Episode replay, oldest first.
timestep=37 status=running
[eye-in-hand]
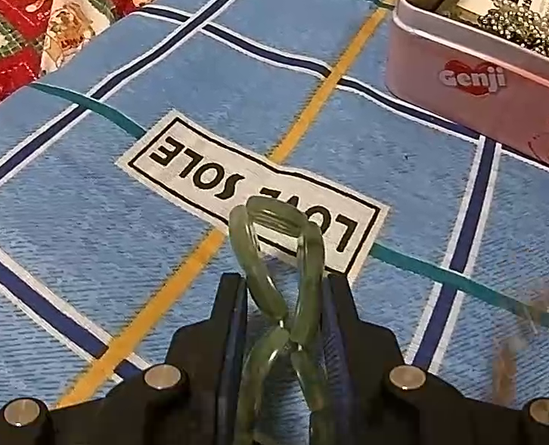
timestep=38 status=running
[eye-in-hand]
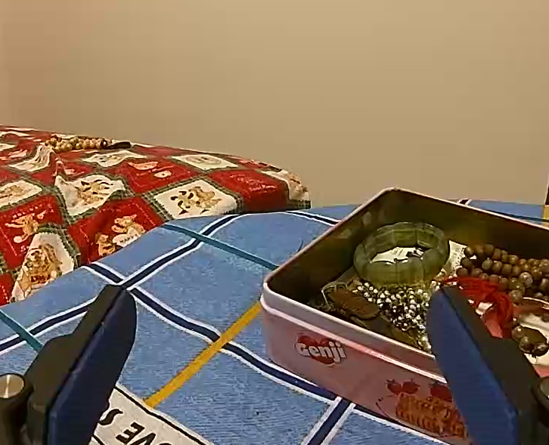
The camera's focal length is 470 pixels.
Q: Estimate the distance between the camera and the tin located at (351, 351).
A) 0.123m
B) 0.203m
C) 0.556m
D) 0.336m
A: B) 0.203m
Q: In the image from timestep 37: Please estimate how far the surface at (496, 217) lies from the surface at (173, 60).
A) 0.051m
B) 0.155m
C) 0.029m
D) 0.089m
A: B) 0.155m
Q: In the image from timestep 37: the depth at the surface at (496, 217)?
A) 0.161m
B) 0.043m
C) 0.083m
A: A) 0.161m
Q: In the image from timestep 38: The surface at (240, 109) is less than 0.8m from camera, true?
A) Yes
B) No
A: B) No
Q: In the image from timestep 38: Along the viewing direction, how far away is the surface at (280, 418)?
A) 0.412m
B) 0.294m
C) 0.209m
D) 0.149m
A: C) 0.209m
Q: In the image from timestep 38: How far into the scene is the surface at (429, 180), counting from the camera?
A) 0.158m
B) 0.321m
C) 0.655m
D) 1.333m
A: D) 1.333m
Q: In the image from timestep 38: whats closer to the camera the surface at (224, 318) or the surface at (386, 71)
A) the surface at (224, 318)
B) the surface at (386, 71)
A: A) the surface at (224, 318)
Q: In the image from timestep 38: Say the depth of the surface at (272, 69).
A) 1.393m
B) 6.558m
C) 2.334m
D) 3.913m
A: A) 1.393m
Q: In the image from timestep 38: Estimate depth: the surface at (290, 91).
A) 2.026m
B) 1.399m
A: B) 1.399m
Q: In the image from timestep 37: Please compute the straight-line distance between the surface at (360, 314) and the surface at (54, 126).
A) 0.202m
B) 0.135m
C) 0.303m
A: B) 0.135m
